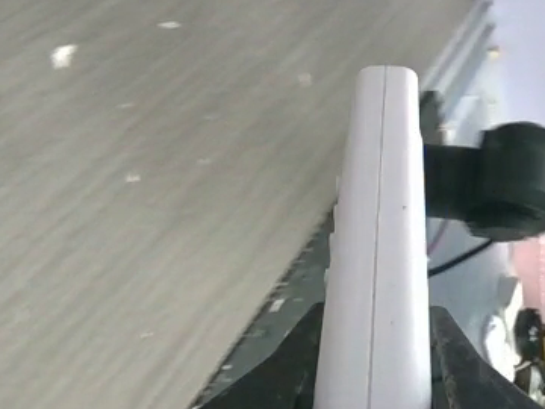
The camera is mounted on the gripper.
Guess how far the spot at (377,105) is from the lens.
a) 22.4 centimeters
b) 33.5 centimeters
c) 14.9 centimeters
c)
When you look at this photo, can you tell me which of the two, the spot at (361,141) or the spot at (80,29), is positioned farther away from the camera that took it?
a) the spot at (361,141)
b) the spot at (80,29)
b)
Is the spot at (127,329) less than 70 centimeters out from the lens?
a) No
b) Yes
b)
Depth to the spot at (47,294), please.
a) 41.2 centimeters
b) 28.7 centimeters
b)
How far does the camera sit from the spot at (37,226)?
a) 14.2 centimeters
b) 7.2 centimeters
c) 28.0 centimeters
c)
